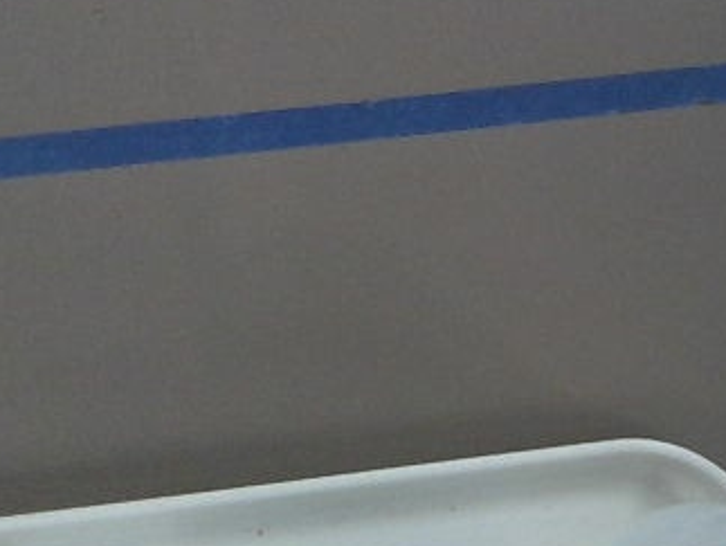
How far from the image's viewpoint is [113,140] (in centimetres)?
26.2

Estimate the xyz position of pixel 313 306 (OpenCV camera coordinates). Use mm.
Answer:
(-12, 8, 256)

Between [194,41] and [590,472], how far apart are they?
5.58 inches

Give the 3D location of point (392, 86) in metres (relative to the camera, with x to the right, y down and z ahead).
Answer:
(0.007, -0.046, 0.258)

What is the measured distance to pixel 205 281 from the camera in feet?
0.846

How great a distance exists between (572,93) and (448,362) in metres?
0.074

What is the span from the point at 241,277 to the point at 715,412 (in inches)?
4.70

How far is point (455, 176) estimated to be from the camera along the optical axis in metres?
0.256

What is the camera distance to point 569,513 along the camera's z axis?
247 mm

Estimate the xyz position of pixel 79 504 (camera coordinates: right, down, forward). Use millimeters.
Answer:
(-65, 53, 256)

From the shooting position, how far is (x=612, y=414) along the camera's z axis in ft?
0.817

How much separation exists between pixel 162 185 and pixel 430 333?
0.074 m

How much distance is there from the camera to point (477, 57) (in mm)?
257

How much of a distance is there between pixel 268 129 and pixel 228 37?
0.083ft

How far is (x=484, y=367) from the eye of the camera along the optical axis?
9.92 inches

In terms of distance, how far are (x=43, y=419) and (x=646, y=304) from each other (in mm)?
145

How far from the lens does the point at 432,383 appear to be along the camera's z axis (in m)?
0.252

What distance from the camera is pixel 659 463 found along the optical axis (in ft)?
0.785
